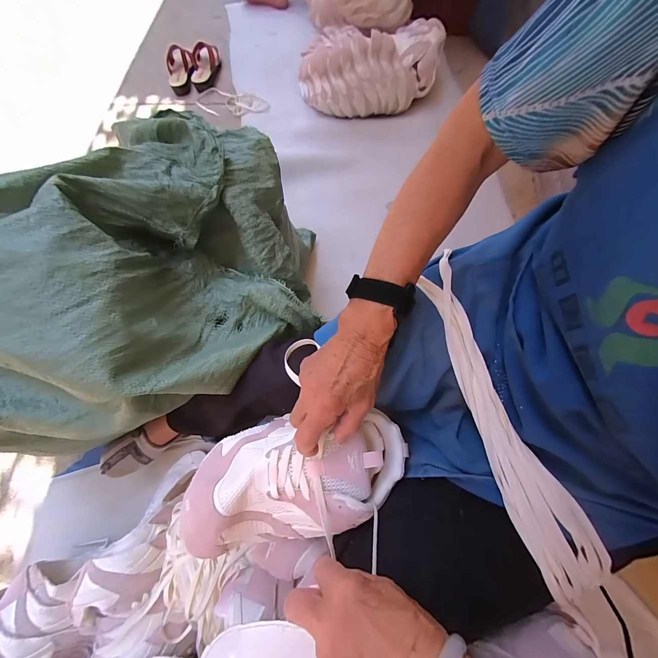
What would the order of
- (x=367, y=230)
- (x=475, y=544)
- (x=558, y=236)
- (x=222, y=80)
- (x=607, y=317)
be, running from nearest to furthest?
(x=607, y=317)
(x=558, y=236)
(x=475, y=544)
(x=367, y=230)
(x=222, y=80)

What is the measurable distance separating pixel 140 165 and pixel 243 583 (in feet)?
2.05

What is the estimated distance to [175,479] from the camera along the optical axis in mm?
625

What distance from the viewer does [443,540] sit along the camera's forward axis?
11.88 inches

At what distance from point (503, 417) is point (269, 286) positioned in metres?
0.36

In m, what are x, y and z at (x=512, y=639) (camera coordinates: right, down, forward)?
(0.176, 0.298, 0.280)

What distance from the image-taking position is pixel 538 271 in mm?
284

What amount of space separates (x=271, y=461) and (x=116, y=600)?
0.39m

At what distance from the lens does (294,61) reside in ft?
4.01

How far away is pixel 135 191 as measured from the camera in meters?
0.40

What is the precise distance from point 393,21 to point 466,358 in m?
1.29

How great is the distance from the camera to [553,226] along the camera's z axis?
0.27 metres

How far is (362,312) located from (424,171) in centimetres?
13.5

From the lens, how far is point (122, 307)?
1.078 feet

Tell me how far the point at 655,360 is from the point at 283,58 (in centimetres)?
161.1

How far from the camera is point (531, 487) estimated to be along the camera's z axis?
276mm

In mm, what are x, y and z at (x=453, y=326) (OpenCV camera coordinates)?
(140, -3, 328)

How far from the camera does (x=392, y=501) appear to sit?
0.34 metres

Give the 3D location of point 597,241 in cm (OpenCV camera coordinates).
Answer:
(19.9, -6.5, 21.6)

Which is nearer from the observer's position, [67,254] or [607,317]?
[607,317]

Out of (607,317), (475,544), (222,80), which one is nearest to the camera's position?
(607,317)

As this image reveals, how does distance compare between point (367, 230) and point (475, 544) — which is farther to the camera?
point (367, 230)
